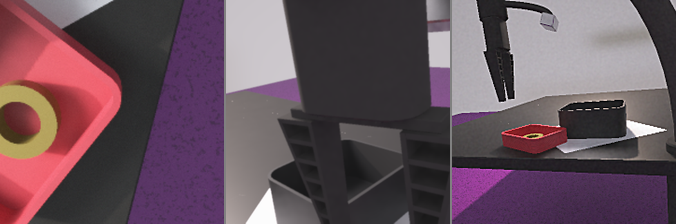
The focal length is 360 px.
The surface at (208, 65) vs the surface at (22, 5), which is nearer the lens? It's the surface at (22, 5).
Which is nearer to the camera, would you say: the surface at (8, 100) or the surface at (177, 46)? the surface at (8, 100)
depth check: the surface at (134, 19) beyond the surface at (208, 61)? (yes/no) No
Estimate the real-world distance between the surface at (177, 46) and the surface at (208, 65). Best guess: 0.090 m.
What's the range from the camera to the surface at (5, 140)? 0.265 m from the camera.
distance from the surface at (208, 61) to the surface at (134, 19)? It comes to 0.662 m.
